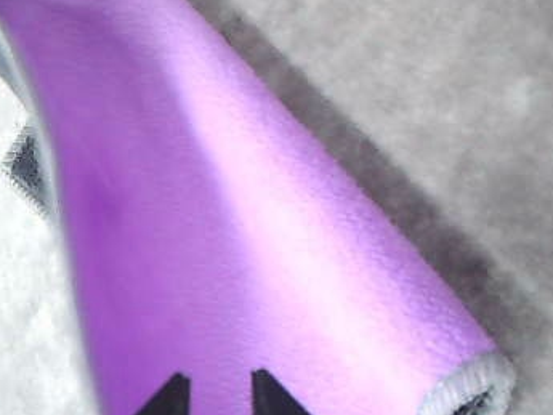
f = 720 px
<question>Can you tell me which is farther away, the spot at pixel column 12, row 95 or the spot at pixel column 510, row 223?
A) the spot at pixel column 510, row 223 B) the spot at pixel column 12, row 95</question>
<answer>B</answer>
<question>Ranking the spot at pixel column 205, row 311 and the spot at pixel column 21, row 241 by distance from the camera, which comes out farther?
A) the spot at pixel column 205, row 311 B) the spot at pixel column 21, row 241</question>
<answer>B</answer>
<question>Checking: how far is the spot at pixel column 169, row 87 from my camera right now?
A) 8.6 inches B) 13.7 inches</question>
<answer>A</answer>
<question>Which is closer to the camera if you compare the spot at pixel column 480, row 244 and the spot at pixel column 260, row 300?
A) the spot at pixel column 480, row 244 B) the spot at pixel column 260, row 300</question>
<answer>A</answer>
